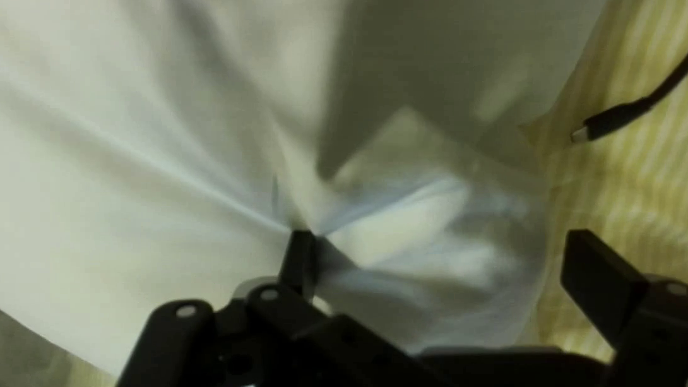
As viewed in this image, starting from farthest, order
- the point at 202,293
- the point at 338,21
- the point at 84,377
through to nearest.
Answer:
1. the point at 84,377
2. the point at 202,293
3. the point at 338,21

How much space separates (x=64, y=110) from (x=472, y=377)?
0.160 m

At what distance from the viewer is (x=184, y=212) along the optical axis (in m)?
0.173

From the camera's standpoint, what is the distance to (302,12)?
0.139 meters

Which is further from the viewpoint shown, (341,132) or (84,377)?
(84,377)

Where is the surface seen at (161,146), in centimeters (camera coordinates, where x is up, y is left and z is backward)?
(1.6, 6.4, -16.3)

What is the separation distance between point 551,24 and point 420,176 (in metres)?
0.072

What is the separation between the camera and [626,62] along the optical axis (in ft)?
0.649

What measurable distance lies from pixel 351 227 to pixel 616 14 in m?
0.147

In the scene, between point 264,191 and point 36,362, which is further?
point 36,362

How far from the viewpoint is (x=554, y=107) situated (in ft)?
0.710

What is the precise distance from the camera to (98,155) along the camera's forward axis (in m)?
0.171

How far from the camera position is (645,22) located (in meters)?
0.191

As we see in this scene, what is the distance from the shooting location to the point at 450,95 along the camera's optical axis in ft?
0.508

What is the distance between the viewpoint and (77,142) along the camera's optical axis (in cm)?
17.1

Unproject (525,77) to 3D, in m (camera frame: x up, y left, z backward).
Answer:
(0.041, -0.065, -0.163)

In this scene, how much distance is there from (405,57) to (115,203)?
0.393 feet

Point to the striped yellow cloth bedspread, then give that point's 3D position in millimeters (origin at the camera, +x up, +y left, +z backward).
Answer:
(662,199), at (-3, -145, -207)
